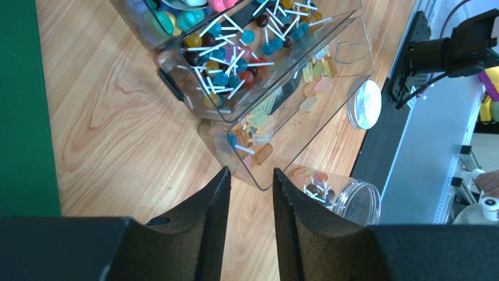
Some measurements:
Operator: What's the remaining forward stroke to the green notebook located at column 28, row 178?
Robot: 1.6 centimetres.
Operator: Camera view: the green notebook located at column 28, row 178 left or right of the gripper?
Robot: Left.
